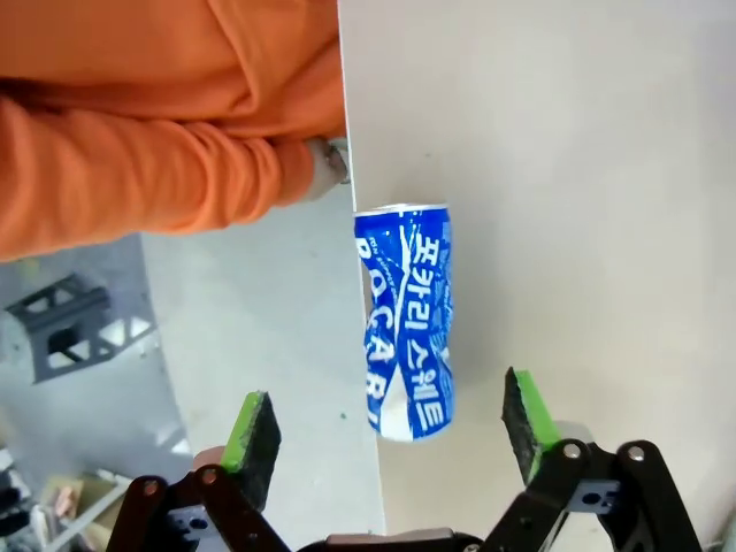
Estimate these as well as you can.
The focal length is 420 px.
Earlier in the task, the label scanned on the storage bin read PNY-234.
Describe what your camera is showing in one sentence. A dented blue and white drink can rests at the edge of a pale tabletop in front of my open gripper, with someone in orange clothing nearby.
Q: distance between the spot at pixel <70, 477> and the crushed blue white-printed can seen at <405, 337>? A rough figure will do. roughly 2494 millimeters
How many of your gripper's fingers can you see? I can see two gripper fingers.
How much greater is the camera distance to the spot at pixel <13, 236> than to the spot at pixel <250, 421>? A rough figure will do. roughly 71 millimeters
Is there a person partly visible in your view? Yes, part of a person is visible at the upper left.
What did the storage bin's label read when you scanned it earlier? The storage bin's label read PNY-234.
